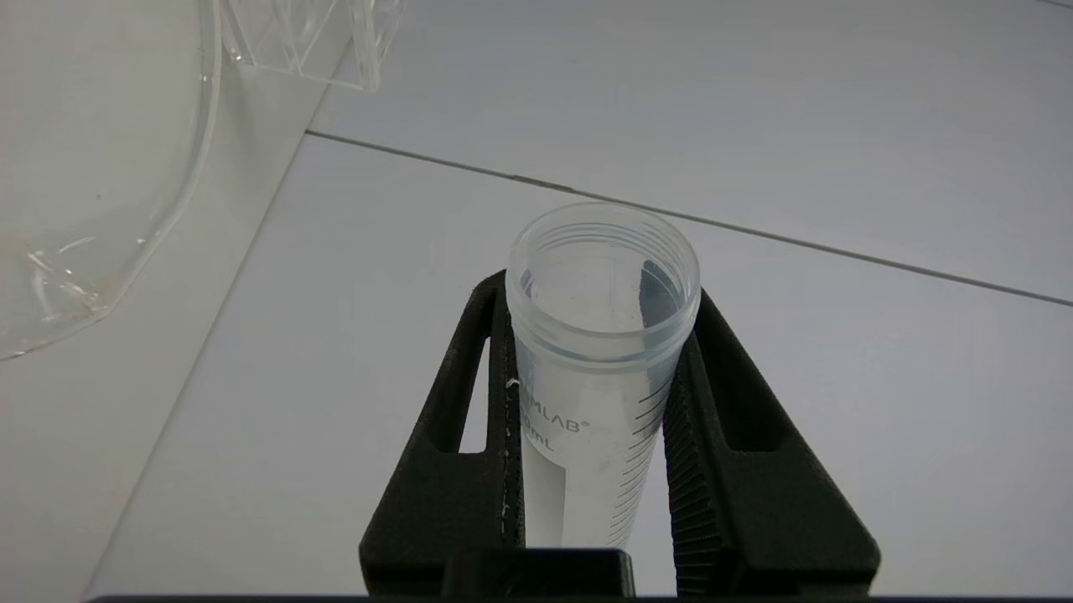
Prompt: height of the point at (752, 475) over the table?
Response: 21.9 cm.

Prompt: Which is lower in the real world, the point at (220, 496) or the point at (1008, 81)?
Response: The point at (220, 496).

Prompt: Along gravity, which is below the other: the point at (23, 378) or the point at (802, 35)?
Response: The point at (23, 378).

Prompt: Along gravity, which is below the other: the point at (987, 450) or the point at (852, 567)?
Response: The point at (852, 567).

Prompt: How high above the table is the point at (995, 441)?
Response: 48.5 cm.

